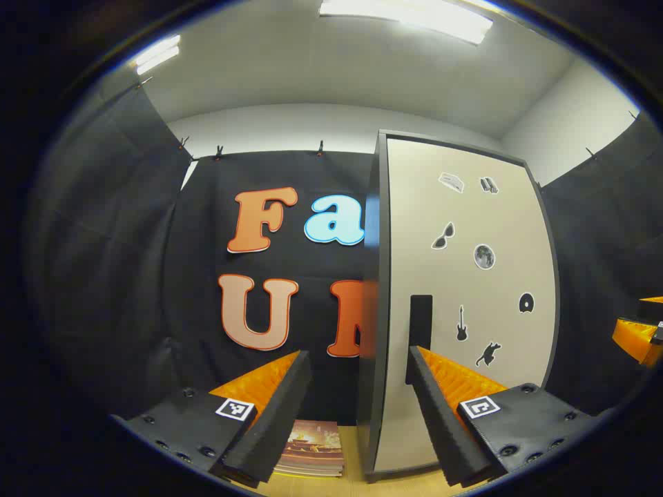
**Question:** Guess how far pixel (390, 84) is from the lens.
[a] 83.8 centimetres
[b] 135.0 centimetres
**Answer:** b

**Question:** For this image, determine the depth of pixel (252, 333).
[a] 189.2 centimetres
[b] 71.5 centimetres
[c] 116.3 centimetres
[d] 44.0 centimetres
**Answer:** b

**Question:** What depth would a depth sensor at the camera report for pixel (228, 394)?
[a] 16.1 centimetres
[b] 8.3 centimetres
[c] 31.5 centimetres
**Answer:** b

